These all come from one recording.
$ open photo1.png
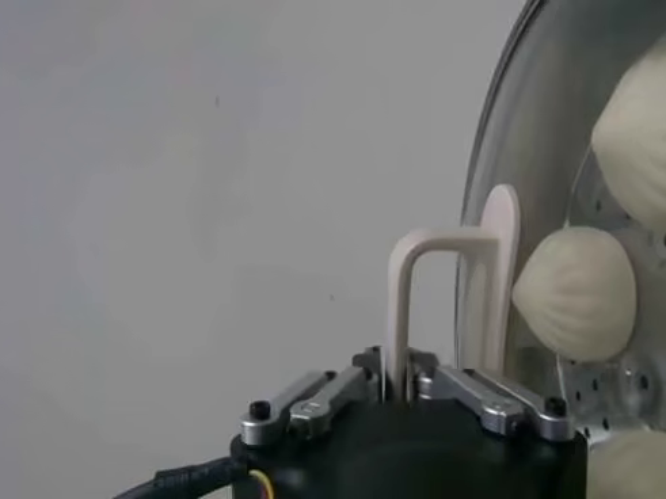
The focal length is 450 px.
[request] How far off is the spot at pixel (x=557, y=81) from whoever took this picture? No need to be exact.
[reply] 23 centimeters
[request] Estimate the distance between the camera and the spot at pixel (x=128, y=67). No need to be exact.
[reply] 49 centimeters
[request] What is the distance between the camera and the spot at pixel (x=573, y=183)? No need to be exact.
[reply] 27 centimeters
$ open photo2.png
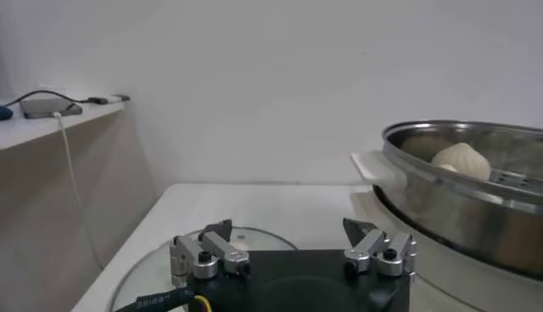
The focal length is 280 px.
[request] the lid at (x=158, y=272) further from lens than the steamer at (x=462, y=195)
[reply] Yes
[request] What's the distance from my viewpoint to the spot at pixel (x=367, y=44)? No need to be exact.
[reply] 61 centimeters
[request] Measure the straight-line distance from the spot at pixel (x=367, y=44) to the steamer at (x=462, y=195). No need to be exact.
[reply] 47 centimeters
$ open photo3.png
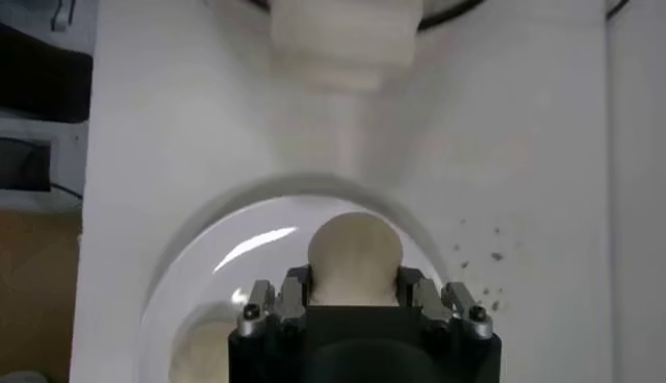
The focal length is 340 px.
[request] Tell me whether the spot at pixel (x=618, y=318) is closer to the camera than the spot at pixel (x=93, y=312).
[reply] No
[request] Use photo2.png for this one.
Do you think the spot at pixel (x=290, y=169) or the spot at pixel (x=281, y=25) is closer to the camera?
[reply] The spot at pixel (x=281, y=25)
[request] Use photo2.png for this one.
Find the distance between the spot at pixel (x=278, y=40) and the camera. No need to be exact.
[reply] 61 centimeters
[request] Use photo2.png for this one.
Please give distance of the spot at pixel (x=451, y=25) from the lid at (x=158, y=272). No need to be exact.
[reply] 74 centimeters
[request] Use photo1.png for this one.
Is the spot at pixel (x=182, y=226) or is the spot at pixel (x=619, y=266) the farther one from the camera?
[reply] The spot at pixel (x=182, y=226)
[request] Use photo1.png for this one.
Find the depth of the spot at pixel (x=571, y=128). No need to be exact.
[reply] 25 centimeters
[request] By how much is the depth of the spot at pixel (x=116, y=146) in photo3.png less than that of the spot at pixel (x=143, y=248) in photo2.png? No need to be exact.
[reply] 12 centimeters
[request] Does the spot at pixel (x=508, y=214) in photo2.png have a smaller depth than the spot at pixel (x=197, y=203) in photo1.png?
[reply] Yes
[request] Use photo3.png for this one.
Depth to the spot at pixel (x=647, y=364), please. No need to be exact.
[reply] 36 centimeters
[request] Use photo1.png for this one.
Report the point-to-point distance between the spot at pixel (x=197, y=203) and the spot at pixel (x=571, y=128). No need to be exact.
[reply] 39 centimeters
